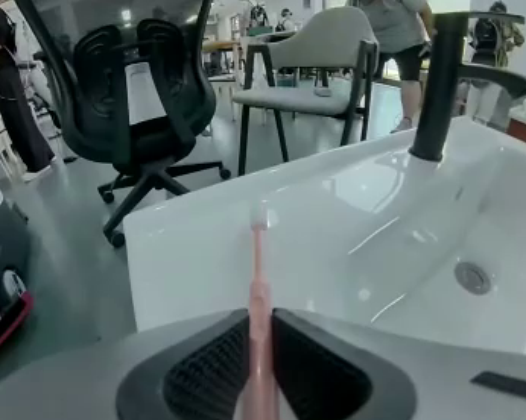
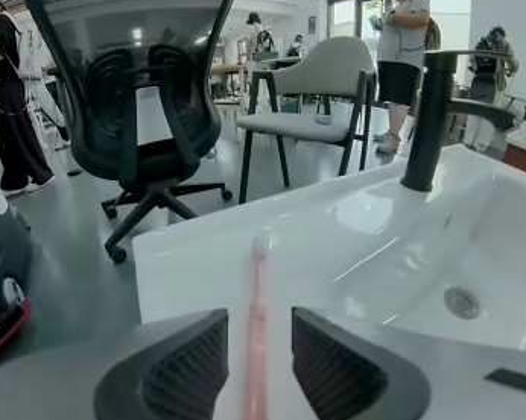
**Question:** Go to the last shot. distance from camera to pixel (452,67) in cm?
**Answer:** 19.5 centimeters from the camera.

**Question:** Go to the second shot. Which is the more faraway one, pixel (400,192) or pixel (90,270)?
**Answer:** It's pixel (90,270).

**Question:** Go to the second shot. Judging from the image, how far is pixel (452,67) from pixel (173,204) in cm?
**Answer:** My estimate is 95.5 centimeters.

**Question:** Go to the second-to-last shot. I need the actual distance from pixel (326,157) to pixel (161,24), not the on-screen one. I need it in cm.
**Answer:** Close to 59.4 centimeters.

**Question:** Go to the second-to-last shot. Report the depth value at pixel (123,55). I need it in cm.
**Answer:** 43.2 centimeters or so.

